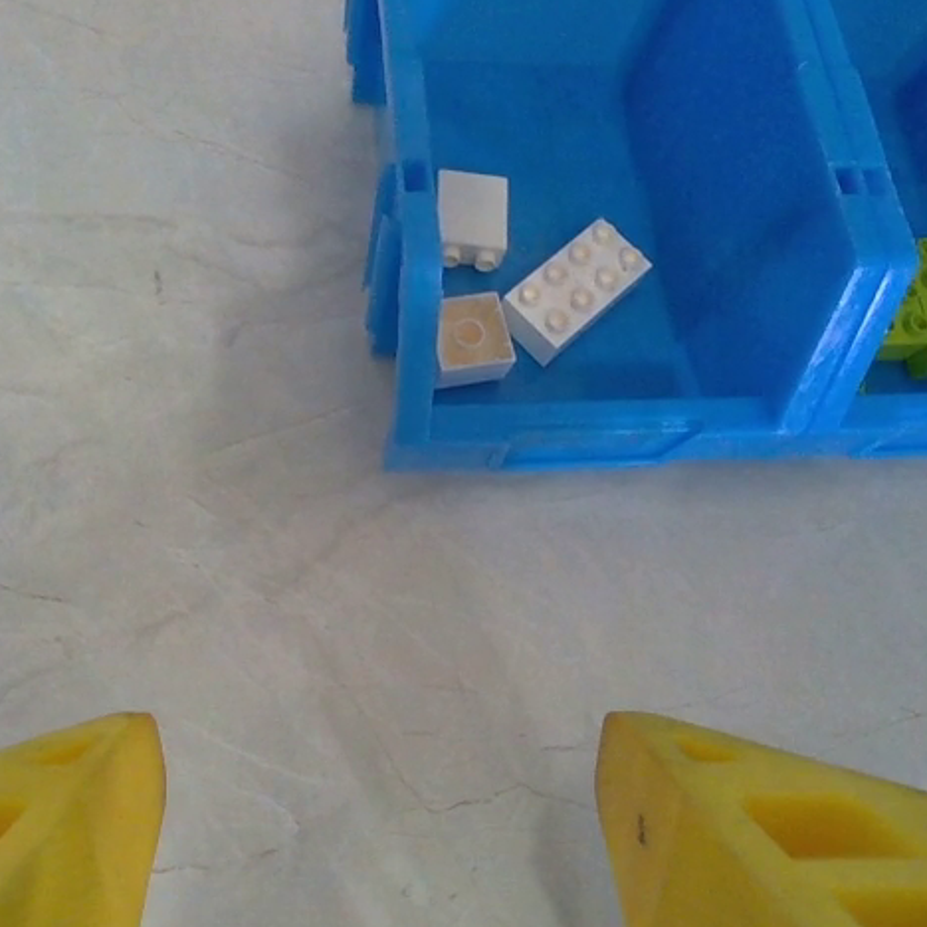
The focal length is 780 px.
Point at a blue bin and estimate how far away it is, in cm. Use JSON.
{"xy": [698, 117], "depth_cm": 32.7}
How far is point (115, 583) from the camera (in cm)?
29.6
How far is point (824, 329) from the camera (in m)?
0.255
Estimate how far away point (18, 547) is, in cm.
29.7
